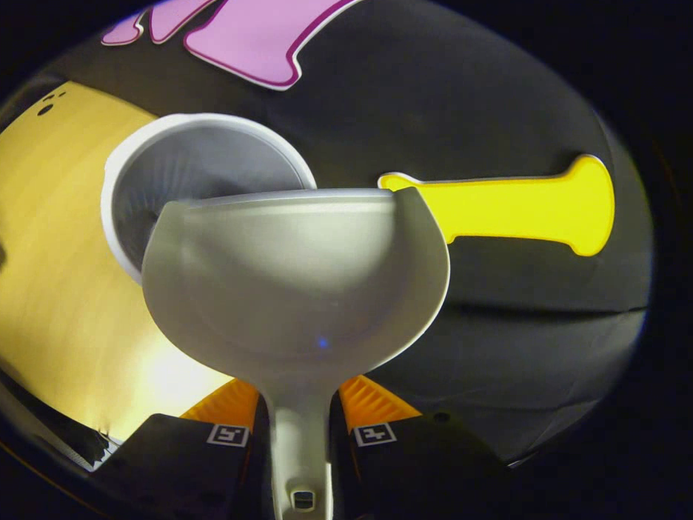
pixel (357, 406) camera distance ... 8.6 cm
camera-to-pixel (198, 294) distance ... 14.1 cm
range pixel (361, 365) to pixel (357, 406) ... 3.7 cm
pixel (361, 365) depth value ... 12.2 cm
